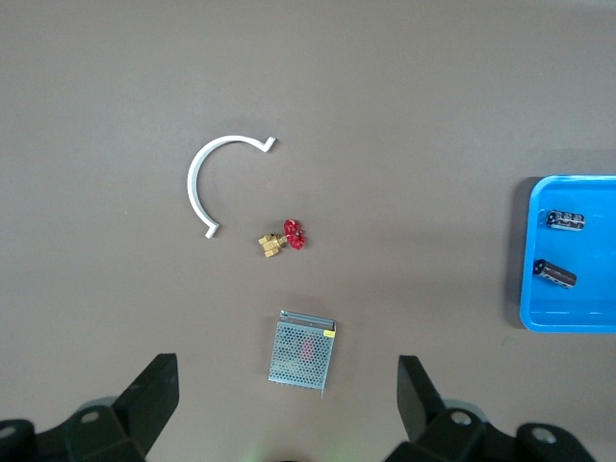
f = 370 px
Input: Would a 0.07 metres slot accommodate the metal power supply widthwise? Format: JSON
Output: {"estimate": false}
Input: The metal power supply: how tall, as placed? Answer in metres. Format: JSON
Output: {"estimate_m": 0.037}
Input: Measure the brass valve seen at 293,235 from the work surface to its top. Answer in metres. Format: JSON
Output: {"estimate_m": 0.043}
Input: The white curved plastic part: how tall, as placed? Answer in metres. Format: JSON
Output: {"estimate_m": 0.022}
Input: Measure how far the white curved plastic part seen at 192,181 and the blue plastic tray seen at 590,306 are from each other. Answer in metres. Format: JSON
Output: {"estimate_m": 0.718}
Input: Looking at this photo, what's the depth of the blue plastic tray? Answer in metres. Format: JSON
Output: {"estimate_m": 0.645}
